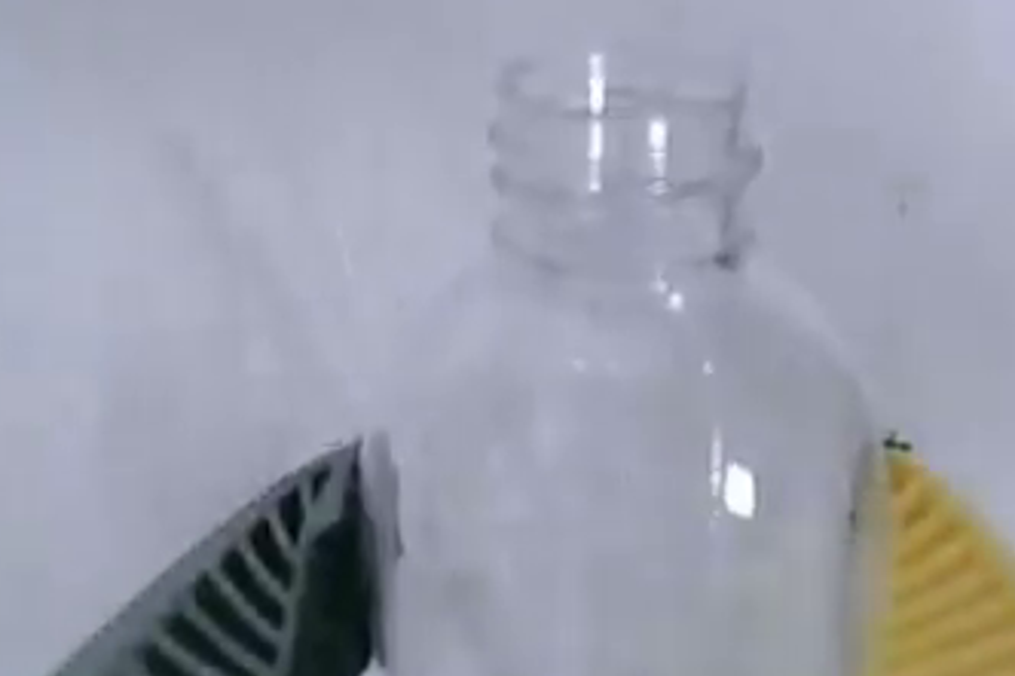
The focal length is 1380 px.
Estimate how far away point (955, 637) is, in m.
0.102
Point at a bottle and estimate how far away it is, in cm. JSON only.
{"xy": [609, 650], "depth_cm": 11.1}
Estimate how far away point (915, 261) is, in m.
0.193
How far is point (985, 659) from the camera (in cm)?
10.0
